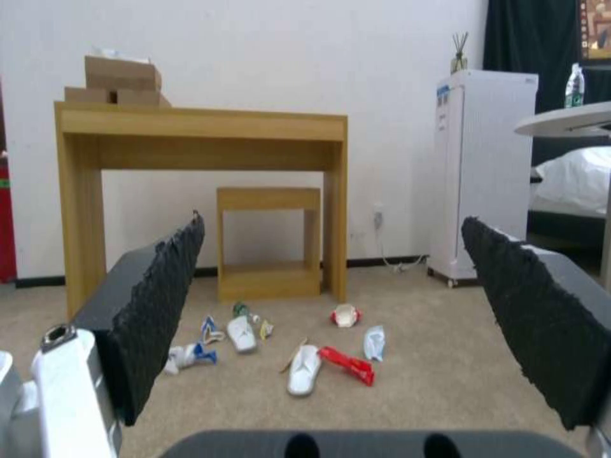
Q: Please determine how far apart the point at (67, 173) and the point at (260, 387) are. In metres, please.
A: 1.13
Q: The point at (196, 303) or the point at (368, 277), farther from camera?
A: point at (368, 277)
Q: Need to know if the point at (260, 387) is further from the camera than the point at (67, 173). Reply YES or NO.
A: NO
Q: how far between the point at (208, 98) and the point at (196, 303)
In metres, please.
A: 1.04
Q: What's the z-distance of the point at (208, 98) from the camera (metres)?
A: 2.05
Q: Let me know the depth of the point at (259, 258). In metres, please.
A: 2.20
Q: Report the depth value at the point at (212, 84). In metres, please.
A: 2.05
